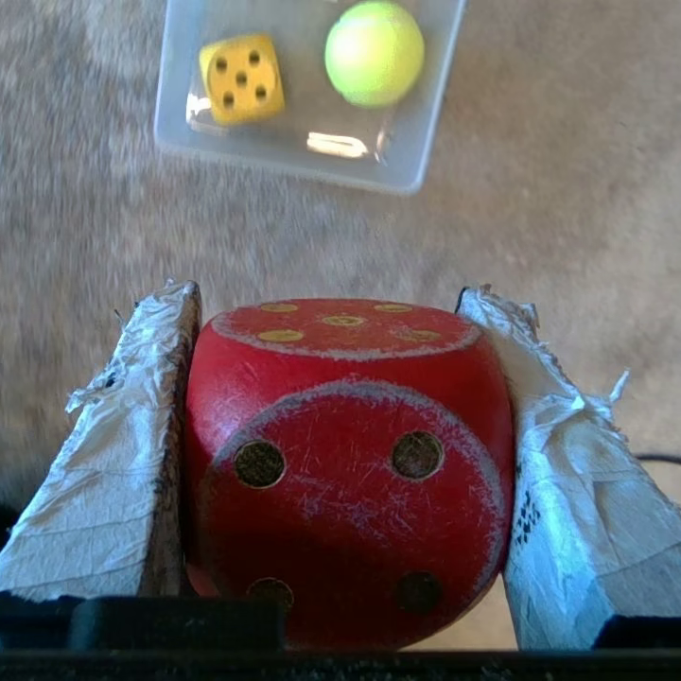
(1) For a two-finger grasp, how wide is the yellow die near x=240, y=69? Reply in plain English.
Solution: Looks like 5.2 cm.
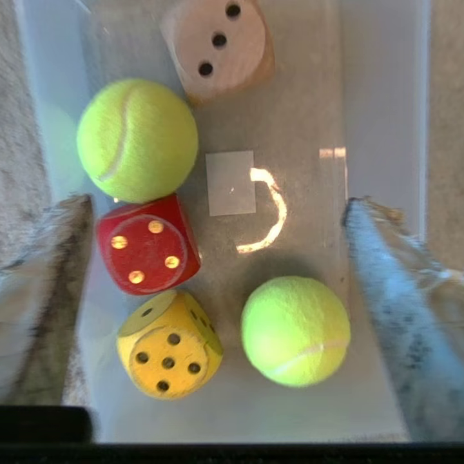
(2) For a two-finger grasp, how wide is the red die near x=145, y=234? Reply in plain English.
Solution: Looks like 5.1 cm.
